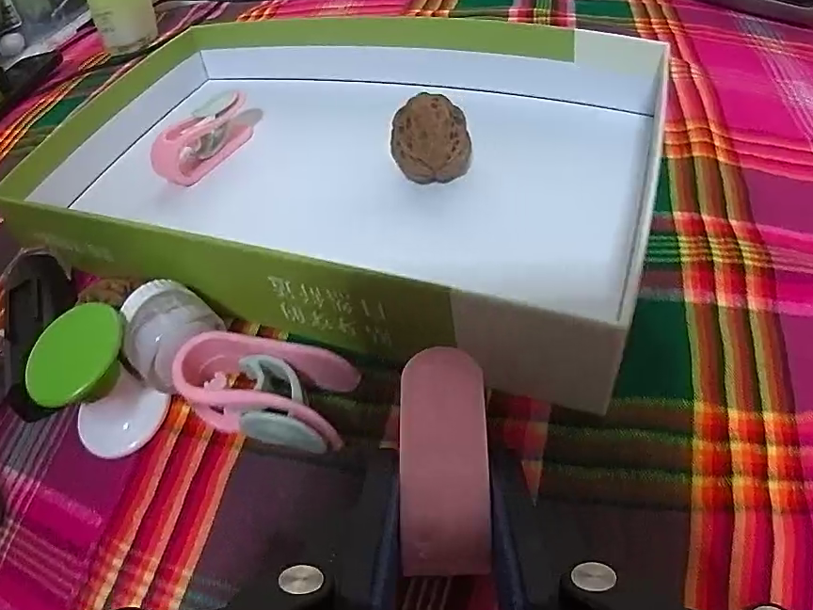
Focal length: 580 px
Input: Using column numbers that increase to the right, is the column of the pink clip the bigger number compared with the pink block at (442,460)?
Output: No
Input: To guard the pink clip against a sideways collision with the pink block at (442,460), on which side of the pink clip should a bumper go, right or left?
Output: Right
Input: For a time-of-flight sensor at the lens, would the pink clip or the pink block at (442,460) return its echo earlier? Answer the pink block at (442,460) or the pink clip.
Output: The pink block
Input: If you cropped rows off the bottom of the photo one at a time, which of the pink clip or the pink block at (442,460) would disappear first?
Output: The pink block
